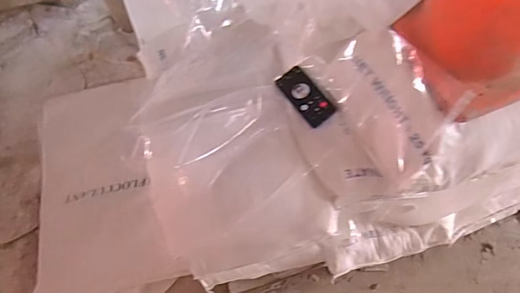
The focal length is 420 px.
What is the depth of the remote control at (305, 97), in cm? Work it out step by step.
Edge pixels: (284, 73), (327, 120)
Real size across the line of sight ≈ 14.6 cm
Size in the image = sqrt((327 - 284)^2 + (120 - 73)^2) = 64 px
Distance = focal length * real size / size in the image = 420 * 14.6 / 64 = 95.8 cm
